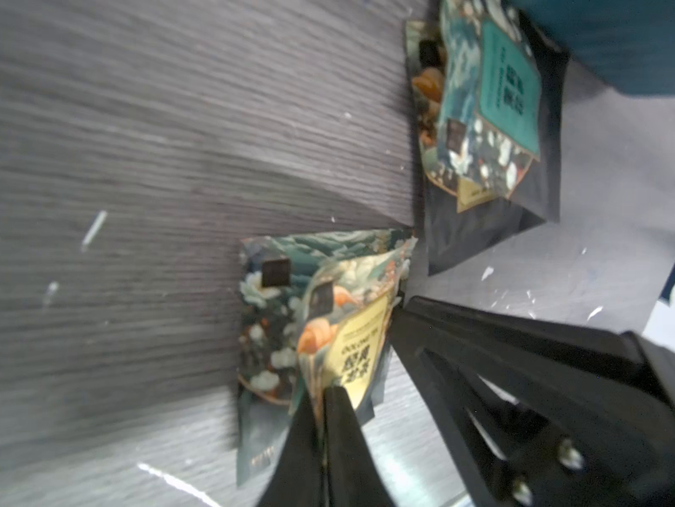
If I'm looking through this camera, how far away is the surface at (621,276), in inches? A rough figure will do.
13
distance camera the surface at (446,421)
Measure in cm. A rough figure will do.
11
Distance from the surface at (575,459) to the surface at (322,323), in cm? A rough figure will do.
8
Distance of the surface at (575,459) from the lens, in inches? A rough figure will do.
3
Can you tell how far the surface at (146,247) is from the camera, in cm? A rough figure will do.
7
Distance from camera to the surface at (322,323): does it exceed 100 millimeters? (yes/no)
no
